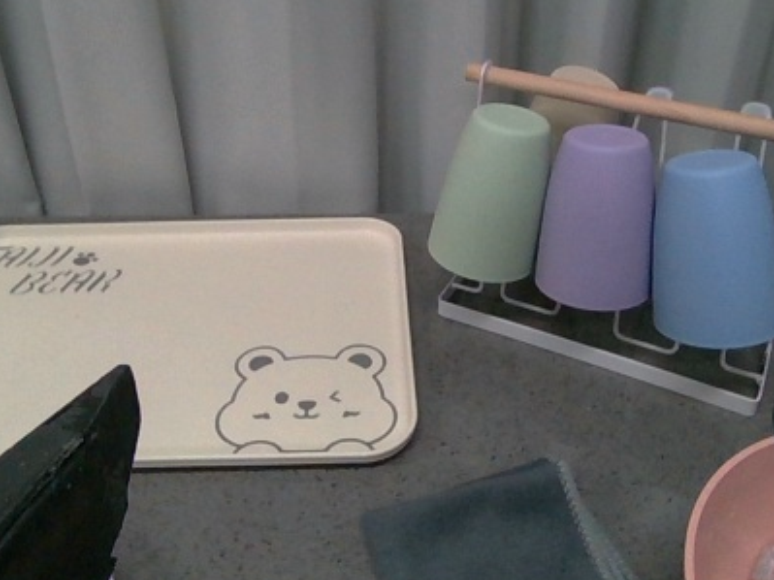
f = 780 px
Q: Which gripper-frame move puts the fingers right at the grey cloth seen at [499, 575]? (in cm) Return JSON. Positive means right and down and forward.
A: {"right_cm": 5.4, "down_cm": 28.8, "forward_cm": 17.1}
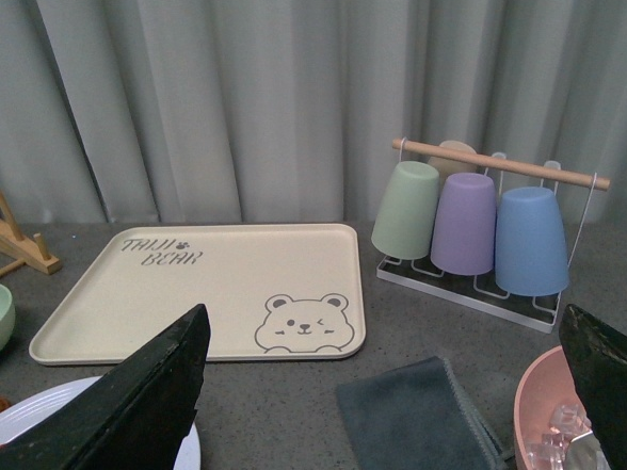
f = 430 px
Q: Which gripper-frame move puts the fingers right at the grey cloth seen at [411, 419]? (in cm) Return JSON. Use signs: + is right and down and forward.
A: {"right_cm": 5.6, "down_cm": 28.7, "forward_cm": 17.1}
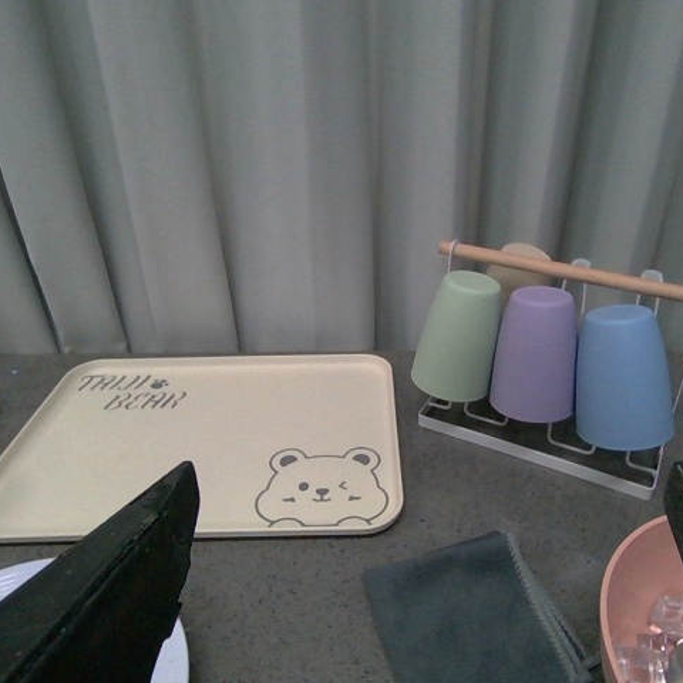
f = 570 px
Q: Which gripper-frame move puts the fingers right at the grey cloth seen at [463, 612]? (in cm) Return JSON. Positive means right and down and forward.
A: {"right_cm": 5.4, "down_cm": 28.7, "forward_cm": 17.3}
